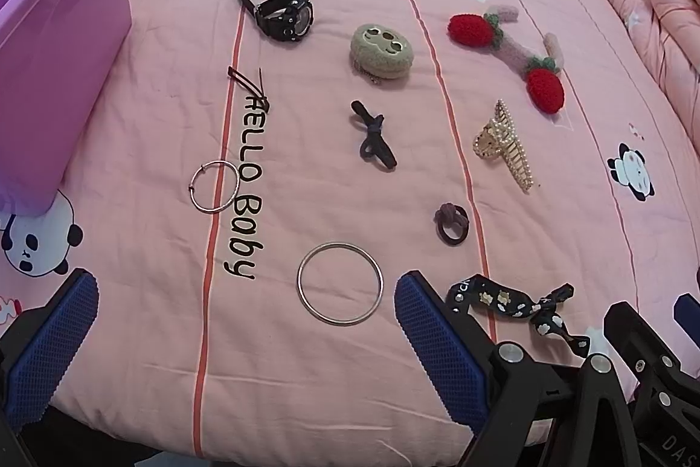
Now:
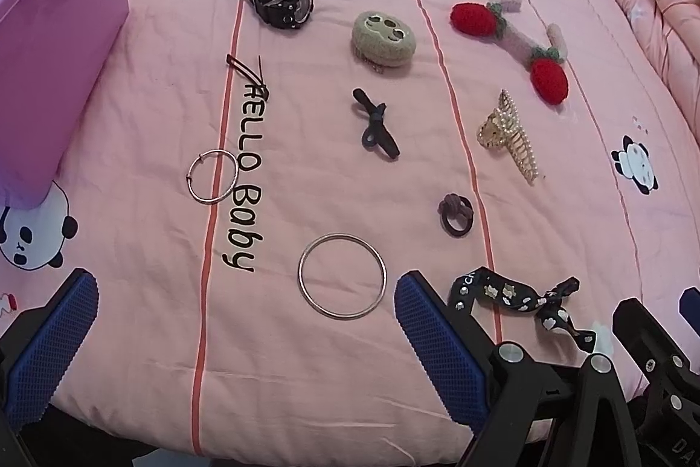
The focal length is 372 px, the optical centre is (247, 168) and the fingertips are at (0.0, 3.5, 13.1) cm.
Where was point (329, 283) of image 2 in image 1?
[327, 290]
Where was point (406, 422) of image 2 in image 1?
[402, 425]
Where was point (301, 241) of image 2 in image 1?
[300, 249]
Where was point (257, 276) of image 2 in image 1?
[257, 283]
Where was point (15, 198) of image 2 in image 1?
[20, 205]
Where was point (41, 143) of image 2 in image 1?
[47, 152]
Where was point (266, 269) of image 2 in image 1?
[266, 276]
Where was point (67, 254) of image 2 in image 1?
[72, 261]
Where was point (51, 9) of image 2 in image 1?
[55, 19]
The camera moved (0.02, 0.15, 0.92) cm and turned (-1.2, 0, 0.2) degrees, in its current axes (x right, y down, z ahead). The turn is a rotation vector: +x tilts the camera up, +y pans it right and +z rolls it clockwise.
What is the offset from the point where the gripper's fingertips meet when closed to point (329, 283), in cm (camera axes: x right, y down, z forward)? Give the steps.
Match in image 1: (327, 290)
Lens distortion: small
With the camera's turn undone = (327, 290) rotated by (1.2, 0, -0.2) degrees = (327, 281)
Parallax in x = 327 - 329 = -2 px, too small to triangulate
Estimated depth ≈ 27.7 cm
Right of the camera ≈ 6.4 cm
Down from the camera ≈ 9.0 cm
From the fingertips = (right, down, depth) - fingertips = (6.4, 9.0, 27.7) - (0.0, 3.5, 13.1) = (6.4, 5.5, 14.6) cm
Between the fingers? no
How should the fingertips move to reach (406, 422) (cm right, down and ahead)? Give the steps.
Match in image 1: (402, 425)
Lens distortion: too large to triangulate
Estimated depth ≈ 21.7 cm
Right of the camera ≈ 12.2 cm
Down from the camera ≈ 19.5 cm
From the fingertips = (right, down, depth) - fingertips = (12.2, 19.5, 21.7) - (0.0, 3.5, 13.1) = (12.2, 16.0, 8.6) cm
Between the fingers? no
